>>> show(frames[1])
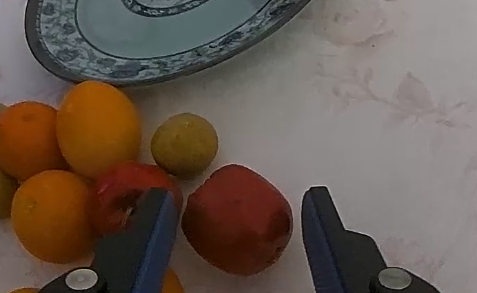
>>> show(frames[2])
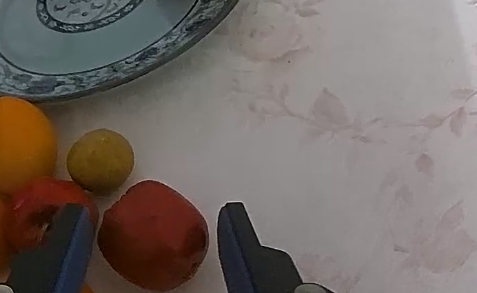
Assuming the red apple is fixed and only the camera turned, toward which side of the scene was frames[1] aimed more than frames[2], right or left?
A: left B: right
A
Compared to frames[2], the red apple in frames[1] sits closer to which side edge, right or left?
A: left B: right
B
